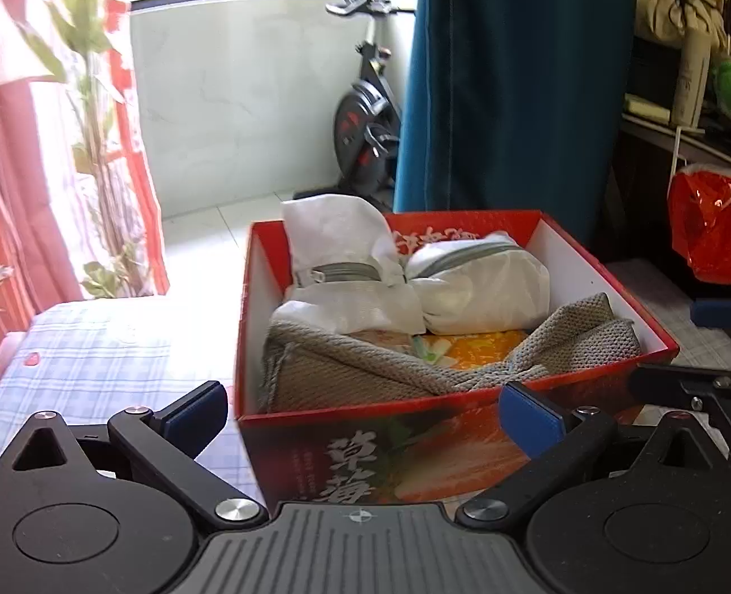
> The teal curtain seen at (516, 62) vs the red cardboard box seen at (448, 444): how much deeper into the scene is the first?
Relative to the camera, the teal curtain seen at (516, 62) is deeper than the red cardboard box seen at (448, 444) by 6.8in.
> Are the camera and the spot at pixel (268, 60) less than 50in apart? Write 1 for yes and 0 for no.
0
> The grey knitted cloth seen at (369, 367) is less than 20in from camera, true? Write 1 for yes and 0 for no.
1
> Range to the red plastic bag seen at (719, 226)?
Relative to the camera, the red plastic bag seen at (719, 226) sits at a depth of 13.7in.
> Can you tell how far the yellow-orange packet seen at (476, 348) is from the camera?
The distance from the camera to the yellow-orange packet seen at (476, 348) is 14.4in.
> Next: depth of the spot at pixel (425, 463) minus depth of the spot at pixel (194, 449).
The depth gap between the spot at pixel (194, 449) and the farther spot at pixel (425, 463) is 5.4in.
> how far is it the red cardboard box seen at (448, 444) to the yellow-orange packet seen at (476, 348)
Straight-line distance, the red cardboard box seen at (448, 444) to the yellow-orange packet seen at (476, 348): 5.6in.
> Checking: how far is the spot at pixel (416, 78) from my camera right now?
The camera's distance to the spot at pixel (416, 78) comes out to 17.2in.
